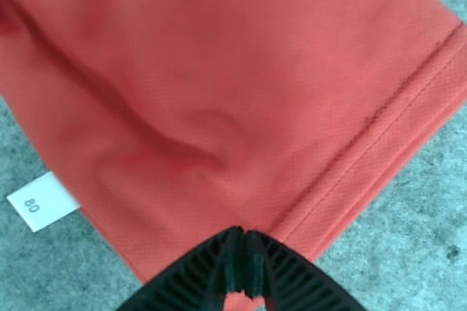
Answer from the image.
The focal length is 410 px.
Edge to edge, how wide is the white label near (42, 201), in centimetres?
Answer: That'd be about 2.1 cm.
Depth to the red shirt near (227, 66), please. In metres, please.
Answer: I'd estimate 0.160 m.
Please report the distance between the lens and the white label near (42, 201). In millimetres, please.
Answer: The camera is 163 mm from the white label near (42, 201).
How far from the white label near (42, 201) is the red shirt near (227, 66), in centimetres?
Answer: About 9.0 cm apart.
